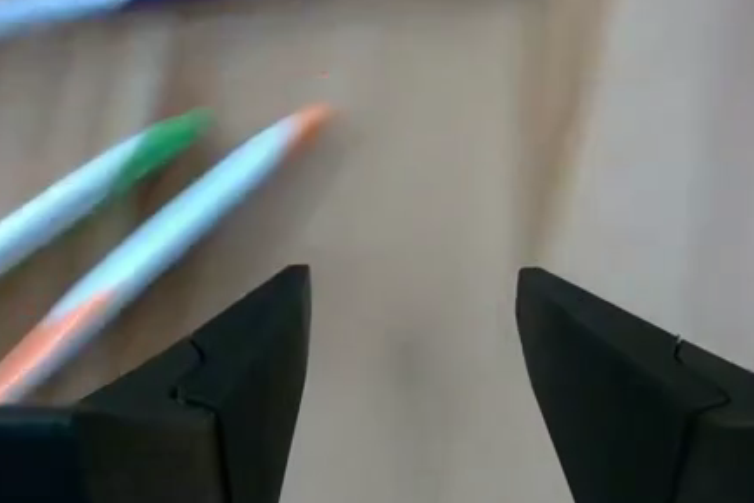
Q1. Would the fingertips overshoot the level of the orange-tipped brush located at x=140, y=260 were the gripper moved 3.8 centimeters forward along its axis? Yes or no?
A1. yes

Q2. Looking at this image, is the orange-tipped brush located at x=140, y=260 placed to the right or the left of the green-tipped brush located at x=7, y=239?
A2. right

